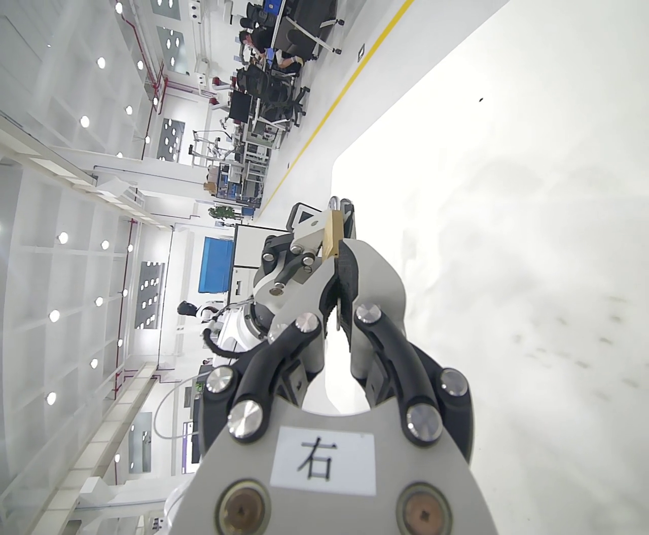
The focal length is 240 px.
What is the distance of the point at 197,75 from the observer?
5364mm

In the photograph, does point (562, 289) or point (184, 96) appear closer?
point (562, 289)

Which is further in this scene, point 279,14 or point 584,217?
point 279,14

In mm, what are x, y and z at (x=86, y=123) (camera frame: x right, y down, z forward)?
(-3853, -2023, 3483)

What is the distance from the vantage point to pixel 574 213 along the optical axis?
180 mm

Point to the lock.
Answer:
(331,234)

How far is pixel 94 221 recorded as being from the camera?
4161 millimetres

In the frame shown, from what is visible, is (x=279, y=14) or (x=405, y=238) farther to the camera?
(x=279, y=14)

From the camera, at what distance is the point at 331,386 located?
0.560 m

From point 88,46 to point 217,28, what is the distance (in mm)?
2382

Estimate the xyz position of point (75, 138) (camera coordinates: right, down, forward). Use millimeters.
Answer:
(-3842, -1697, 3303)

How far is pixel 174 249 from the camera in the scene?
565.5 cm

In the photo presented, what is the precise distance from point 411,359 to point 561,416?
20.7 cm

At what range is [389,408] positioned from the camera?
0.068 m

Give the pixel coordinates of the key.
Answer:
[337,314]

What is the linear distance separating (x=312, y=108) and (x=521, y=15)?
3.577 m

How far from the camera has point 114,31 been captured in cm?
356.9

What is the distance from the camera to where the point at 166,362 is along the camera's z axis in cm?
562.7

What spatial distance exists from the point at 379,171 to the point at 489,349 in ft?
1.033
